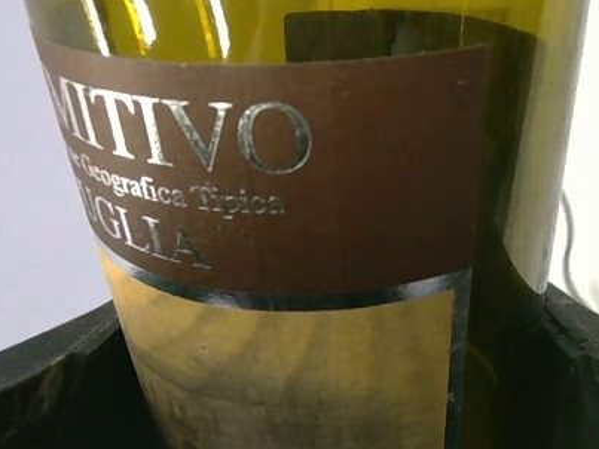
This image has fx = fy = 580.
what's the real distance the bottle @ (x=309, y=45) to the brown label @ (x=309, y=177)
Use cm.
They're about 1.3 centimetres apart.
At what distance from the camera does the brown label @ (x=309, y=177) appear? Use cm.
The depth is 6.0 centimetres.
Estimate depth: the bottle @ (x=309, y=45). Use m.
I'd estimate 0.055 metres.
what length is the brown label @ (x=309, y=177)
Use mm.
That's around 49 millimetres.
